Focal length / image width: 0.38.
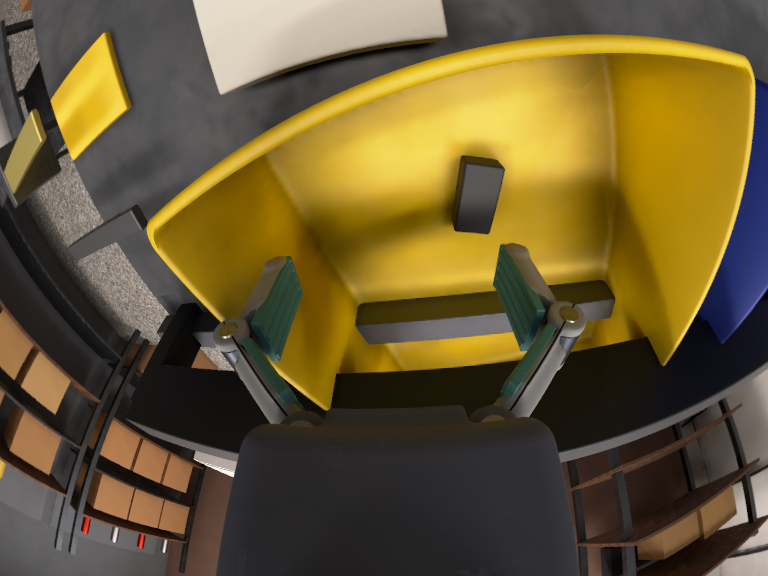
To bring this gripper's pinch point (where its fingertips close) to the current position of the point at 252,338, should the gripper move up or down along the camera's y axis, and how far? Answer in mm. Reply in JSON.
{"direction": "down", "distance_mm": 27}

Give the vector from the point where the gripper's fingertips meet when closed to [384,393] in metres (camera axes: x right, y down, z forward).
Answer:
(-0.005, 0.078, 0.045)

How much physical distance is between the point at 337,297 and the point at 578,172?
0.210 m

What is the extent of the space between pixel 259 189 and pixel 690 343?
1.140 ft

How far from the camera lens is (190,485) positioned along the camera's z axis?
2446mm

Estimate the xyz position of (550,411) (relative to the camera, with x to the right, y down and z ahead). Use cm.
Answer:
(10.2, 7.6, 14.6)

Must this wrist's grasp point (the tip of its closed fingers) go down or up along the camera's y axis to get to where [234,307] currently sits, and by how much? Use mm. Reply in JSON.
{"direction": "down", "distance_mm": 18}

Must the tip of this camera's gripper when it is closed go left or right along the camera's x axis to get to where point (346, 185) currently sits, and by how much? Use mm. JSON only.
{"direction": "left", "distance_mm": 31}

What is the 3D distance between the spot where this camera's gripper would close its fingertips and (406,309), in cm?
12.0

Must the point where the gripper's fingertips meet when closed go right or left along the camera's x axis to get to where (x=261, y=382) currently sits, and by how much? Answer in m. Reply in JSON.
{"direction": "left", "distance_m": 0.043}

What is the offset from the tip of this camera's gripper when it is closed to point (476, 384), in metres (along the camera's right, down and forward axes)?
(0.054, 0.071, 0.036)

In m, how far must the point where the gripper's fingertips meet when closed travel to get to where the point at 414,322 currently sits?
0.114

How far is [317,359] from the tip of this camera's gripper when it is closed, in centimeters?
8.7

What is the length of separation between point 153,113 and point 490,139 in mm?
253

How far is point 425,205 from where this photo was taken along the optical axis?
0.196 meters

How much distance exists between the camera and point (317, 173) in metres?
0.182

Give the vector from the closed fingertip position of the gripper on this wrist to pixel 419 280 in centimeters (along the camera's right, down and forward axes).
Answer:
(2.4, 0.3, 10.9)

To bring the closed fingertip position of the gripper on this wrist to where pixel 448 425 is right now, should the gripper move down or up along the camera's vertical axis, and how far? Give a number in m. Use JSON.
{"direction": "down", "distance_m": 0.038}

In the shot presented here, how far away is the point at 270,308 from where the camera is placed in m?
0.107

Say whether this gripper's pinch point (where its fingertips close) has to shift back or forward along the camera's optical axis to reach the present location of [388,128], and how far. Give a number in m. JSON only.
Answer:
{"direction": "forward", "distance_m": 0.024}
